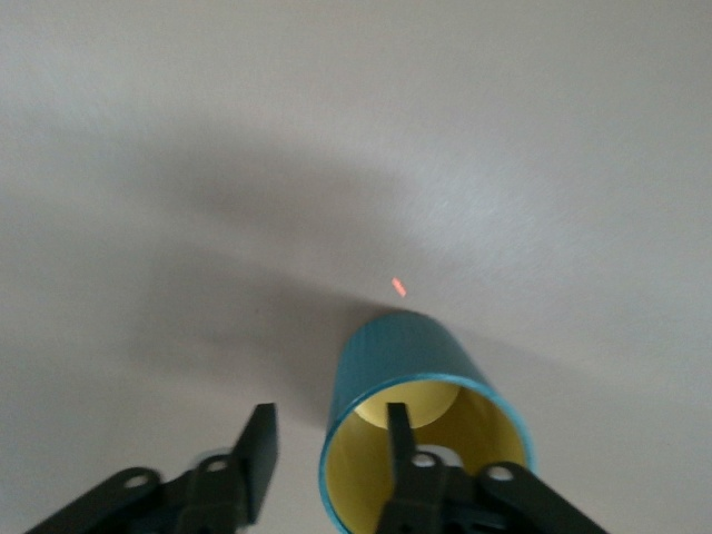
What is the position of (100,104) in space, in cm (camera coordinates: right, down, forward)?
(-13.9, -8.8, 22.9)

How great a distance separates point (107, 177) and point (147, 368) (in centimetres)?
11.2

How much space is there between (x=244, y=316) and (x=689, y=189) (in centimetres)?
25.6

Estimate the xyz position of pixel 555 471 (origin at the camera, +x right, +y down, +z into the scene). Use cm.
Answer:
(12.0, 12.4, 26.0)

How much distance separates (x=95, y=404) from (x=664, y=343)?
33.8cm

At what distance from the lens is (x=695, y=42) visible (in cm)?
22.1

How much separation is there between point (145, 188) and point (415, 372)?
0.591 ft

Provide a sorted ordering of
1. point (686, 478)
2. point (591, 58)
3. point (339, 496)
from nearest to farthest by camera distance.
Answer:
point (339, 496) → point (591, 58) → point (686, 478)

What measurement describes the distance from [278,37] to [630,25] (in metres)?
0.18

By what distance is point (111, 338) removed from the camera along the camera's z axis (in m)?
0.25

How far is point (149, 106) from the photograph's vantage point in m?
0.23

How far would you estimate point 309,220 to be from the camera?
0.779 feet

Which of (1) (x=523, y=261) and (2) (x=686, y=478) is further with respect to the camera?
(2) (x=686, y=478)

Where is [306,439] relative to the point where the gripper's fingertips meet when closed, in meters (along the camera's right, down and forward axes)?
(-0.021, 0.043, 0.095)

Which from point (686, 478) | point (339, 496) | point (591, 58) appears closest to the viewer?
point (339, 496)

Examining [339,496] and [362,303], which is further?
[362,303]

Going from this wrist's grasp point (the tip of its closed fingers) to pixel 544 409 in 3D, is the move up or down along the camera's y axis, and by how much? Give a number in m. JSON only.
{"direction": "down", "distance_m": 0.024}

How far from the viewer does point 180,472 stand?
10.35 inches

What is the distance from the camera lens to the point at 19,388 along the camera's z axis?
255 millimetres

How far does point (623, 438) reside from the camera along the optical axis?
0.842 ft

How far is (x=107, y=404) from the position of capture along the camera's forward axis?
25.6cm

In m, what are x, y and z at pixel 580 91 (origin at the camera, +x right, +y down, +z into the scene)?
(0.117, -0.093, 0.225)

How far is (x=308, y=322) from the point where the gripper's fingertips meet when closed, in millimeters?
90

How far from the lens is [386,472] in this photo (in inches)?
8.36

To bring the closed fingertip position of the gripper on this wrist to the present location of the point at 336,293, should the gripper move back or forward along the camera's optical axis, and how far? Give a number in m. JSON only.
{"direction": "forward", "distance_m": 0.080}

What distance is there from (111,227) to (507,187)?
0.22 metres

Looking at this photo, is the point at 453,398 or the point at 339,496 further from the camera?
the point at 453,398
